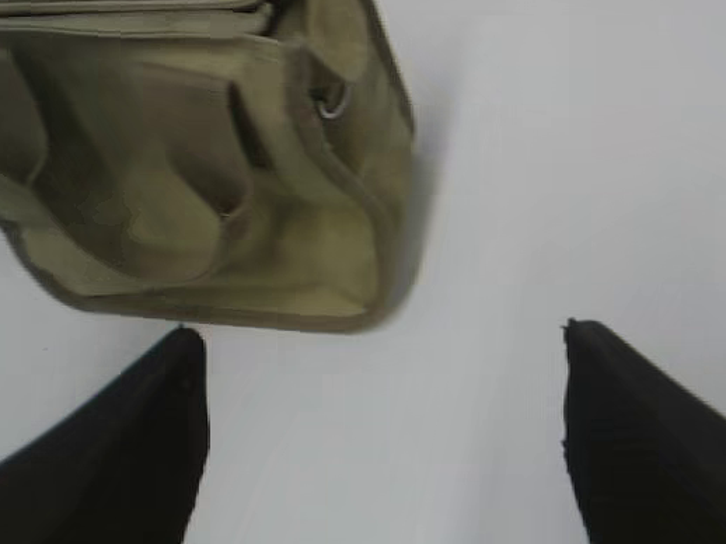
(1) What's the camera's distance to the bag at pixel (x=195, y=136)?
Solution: 31.6 centimetres
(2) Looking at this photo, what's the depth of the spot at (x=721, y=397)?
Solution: 35.5 centimetres
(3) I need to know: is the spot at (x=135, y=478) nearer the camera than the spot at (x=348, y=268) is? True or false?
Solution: true
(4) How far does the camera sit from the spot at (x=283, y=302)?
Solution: 42.9 centimetres
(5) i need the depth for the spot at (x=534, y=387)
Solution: 38.2 centimetres
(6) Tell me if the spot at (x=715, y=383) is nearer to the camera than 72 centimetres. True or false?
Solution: true
